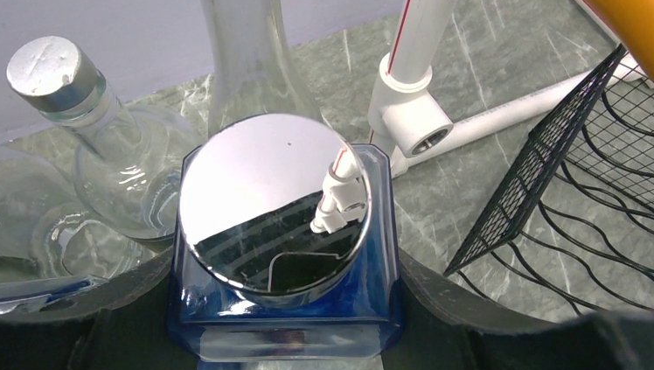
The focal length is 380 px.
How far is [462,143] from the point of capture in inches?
16.13

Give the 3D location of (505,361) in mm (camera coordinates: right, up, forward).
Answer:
(24, -24, 51)

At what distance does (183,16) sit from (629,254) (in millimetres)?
507

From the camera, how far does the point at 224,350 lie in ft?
0.351

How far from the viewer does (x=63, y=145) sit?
0.405 metres

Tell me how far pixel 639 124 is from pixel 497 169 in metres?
0.183

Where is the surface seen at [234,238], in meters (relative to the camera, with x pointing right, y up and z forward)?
(-0.022, -0.013, 0.088)

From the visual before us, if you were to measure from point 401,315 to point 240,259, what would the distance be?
4.4 centimetres

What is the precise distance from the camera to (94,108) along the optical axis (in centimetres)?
17.6

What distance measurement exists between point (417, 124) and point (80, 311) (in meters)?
0.217

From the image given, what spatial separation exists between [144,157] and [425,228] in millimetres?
272

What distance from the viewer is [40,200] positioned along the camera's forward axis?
260mm

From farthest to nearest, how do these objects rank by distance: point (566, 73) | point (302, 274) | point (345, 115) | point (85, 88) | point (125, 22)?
point (566, 73) > point (345, 115) > point (125, 22) > point (85, 88) > point (302, 274)

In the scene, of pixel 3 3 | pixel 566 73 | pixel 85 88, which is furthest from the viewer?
pixel 566 73

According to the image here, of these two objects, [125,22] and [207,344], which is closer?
[207,344]

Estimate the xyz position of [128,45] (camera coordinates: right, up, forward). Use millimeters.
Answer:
(-202, 143, 377)

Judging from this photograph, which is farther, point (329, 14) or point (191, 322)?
point (329, 14)

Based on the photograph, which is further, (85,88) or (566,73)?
(566,73)

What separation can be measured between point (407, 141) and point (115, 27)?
0.993 ft

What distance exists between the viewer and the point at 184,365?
0.350 feet

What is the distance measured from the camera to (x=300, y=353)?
0.366ft

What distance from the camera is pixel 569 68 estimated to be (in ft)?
1.555

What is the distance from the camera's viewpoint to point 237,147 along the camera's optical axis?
97mm
